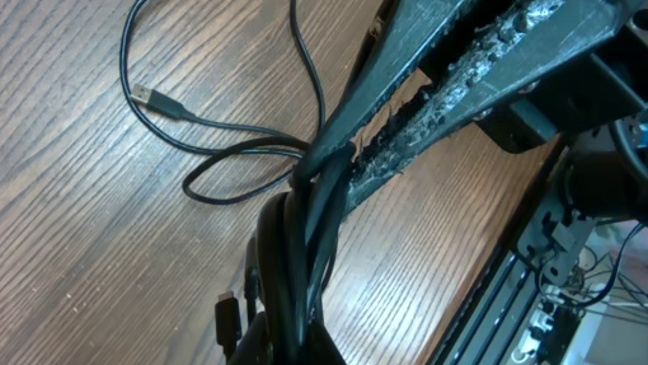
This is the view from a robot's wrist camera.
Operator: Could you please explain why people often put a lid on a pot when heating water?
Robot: A lid keeps the heat in, so the water boils sooner and less energy is used.
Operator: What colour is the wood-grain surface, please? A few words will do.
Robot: Brown
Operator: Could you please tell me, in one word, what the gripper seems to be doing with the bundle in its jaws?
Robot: Holding
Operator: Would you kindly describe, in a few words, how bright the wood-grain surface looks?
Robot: Fairly well lit
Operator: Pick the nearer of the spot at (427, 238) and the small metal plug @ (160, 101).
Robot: small metal plug @ (160, 101)
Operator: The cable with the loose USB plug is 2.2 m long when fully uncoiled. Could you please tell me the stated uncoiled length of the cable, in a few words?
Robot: 2.2 m
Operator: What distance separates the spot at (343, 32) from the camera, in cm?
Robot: 36.9
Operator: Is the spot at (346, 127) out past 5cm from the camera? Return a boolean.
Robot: True
